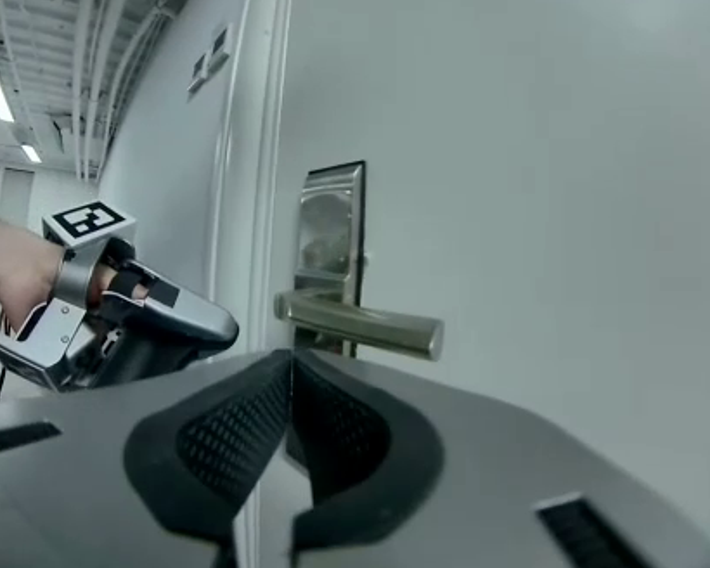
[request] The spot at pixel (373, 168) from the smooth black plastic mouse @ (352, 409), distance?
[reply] I can't see the smooth black plastic mouse here.
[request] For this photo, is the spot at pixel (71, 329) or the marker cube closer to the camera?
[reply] The spot at pixel (71, 329) is closer.
